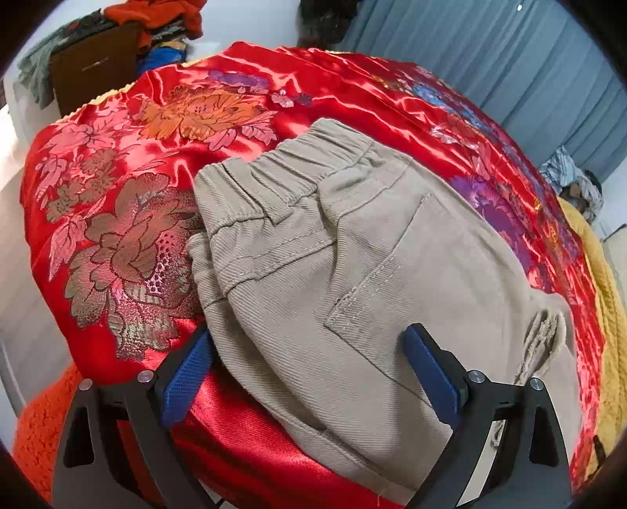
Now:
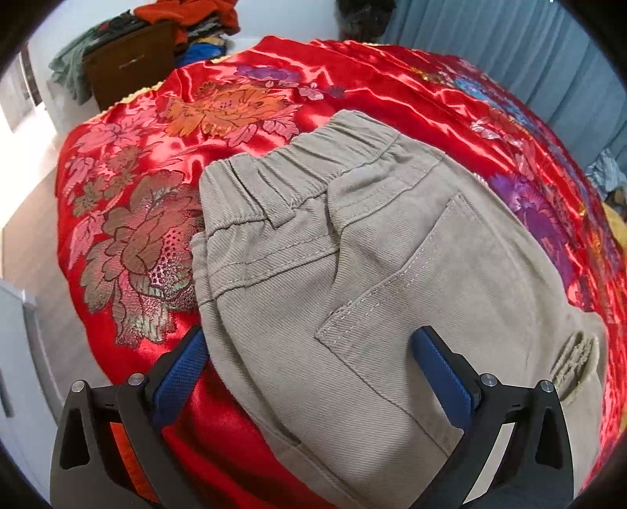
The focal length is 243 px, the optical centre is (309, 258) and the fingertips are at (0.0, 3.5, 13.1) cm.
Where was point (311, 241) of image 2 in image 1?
[310, 234]
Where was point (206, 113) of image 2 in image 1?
[183, 117]
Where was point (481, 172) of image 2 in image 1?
[442, 174]
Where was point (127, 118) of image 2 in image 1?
[99, 120]
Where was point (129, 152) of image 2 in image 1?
[104, 154]
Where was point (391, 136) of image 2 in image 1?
[366, 143]
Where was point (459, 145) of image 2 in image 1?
[421, 149]
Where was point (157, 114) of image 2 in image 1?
[130, 117]
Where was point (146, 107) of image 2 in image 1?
[117, 109]
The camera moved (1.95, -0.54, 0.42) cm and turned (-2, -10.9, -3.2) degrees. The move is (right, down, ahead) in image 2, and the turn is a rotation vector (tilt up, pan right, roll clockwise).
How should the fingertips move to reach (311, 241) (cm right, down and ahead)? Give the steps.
Same point in image 1: (310, 234)
Lens distortion: small
With the camera's turn undone = (310, 234) rotated by (2, 10.9, 3.2) degrees = (359, 226)
Parallax in x = 359 - 311 = 48 px
Pixels from centre = 359 - 309 = 50 px
Depth = (focal length · move right - pixels from centre · move ahead) / parallax = (243 · 1.95 - 50 · 0.42) / 48 = (473.85 - 21) / 48 = 452.85 / 48 = 9.4 cm
Right of the camera = (x - centre x) · depth / focal length = (311 - 309) · 9.4 / 243 = 0.1 cm
Down from the camera = (y - centre y) · depth / focal length = (241 - 258) · 9.4 / 243 = -0.7 cm
From the fingertips = (right, down, depth) - fingertips = (0.1, -0.7, 9.4) - (0.0, 3.5, 13.1) = (0.1, -4.2, -3.7) cm
Between the fingers? no
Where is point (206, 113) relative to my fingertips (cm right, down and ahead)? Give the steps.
Same point in image 1: (183, 117)
Lens distortion: too large to triangulate
Depth ≈ 16.5 cm
Right of the camera ≈ -8.7 cm
Down from the camera ≈ -12.3 cm
From the fingertips = (right, down, depth) - fingertips = (-8.7, -12.3, 16.5) - (0.0, 3.5, 13.1) = (-8.7, -15.8, 3.4) cm
Between the fingers? no
